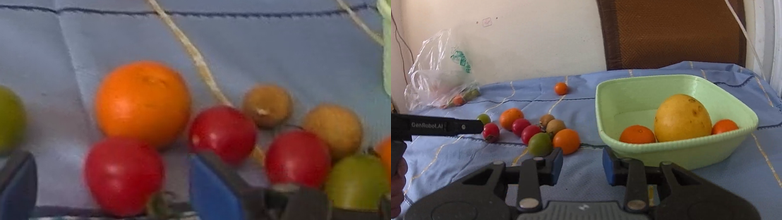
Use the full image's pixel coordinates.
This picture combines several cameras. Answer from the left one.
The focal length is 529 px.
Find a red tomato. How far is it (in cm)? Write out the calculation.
Pixel: (123, 176)
Opposite edges: (83, 163), (161, 190)
Apparent size = sqrt((161 - 83)^2 + (190 - 163)^2) = 83 px
Actual size ≈ 3.0 cm
Distance = focal length * actual size / apparent size = 529 * 3.0 / 83 = 19.1 cm
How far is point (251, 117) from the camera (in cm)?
24.4
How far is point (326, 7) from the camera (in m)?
0.392
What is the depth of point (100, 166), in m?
0.186
